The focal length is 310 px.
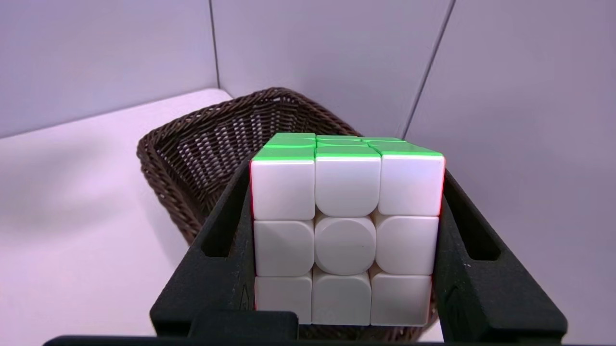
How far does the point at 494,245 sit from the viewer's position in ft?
0.29

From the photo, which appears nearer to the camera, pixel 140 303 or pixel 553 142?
pixel 553 142

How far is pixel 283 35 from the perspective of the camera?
0.40 meters

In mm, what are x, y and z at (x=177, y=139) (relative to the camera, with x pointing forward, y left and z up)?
(354, 150, 44)

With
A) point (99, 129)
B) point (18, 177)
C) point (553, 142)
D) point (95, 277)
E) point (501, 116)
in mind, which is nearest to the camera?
point (553, 142)

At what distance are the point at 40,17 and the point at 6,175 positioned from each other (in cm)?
21.0

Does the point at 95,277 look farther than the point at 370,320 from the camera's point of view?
Yes

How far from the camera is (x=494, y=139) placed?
0.24m

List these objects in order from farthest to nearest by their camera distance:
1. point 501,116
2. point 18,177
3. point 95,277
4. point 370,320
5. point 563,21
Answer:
point 18,177 > point 95,277 > point 501,116 > point 563,21 > point 370,320

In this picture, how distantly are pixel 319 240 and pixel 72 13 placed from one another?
0.52m

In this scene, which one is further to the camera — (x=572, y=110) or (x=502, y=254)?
(x=572, y=110)

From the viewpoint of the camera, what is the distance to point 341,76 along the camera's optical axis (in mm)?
342

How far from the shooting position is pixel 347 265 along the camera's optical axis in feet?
0.34

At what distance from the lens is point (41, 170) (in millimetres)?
410

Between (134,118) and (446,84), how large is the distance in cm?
48.7

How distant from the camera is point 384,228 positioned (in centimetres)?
10.2

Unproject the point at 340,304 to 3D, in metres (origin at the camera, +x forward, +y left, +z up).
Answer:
(0.108, -0.010, -0.044)

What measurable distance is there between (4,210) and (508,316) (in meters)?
0.49

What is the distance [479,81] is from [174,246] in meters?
0.33

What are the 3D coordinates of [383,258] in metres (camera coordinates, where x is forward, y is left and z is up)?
(0.104, -0.025, -0.027)

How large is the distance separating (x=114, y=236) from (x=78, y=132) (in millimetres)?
236

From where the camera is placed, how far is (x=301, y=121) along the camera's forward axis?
40.4 cm

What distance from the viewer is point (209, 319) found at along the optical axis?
6.4cm
